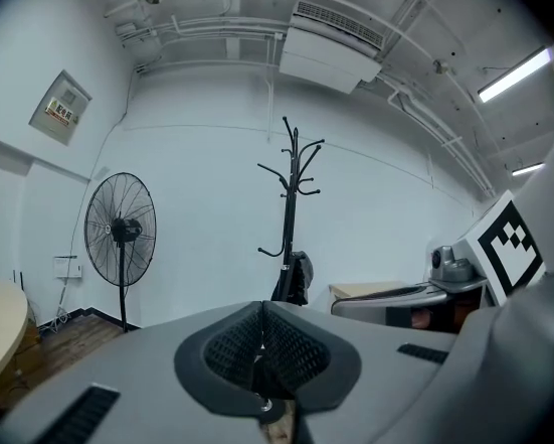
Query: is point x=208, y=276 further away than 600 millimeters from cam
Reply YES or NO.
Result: YES
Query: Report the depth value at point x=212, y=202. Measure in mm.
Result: approximately 1293 millimeters
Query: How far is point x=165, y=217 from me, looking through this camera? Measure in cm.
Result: approximately 118.9 centimeters
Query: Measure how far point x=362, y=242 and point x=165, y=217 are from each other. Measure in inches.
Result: approximately 78.7 inches
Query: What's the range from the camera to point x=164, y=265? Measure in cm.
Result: approximately 115.0 centimeters
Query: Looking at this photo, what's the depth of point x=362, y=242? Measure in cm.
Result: approximately 155.6 centimeters
